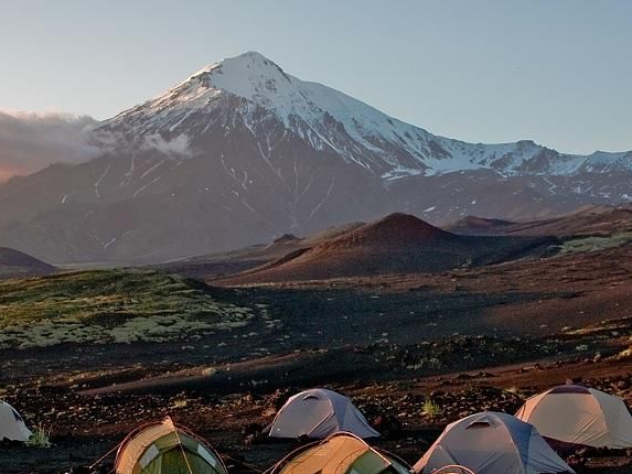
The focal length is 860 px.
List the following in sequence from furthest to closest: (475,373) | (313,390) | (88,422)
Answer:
1. (475,373)
2. (88,422)
3. (313,390)

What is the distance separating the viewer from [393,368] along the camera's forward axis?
108 ft

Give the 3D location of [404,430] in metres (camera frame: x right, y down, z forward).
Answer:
(2.07, 4.55, 19.90)

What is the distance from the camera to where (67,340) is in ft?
167

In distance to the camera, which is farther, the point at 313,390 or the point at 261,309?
the point at 261,309

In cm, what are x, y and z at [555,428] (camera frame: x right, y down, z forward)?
(469, 375, 1633)

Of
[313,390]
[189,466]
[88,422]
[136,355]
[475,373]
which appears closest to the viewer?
[189,466]

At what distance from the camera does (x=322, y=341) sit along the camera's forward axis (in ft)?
161

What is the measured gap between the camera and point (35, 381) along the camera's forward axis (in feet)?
121

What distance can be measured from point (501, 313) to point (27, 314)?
31393 millimetres

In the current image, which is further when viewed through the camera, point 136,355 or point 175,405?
point 136,355

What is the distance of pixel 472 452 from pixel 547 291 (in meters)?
56.2

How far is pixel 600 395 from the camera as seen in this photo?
16.4m

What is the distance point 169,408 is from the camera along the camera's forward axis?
1067 inches

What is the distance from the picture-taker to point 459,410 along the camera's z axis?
71.7ft

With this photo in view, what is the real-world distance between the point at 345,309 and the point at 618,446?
153ft

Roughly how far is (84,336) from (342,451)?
41.7m

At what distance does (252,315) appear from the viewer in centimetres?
6007

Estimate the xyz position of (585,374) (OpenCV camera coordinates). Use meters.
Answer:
(8.59, 4.37, 26.65)

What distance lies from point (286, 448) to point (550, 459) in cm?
710

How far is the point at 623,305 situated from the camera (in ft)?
182

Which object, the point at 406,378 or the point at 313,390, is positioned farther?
the point at 406,378

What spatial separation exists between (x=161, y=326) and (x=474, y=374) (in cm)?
2912
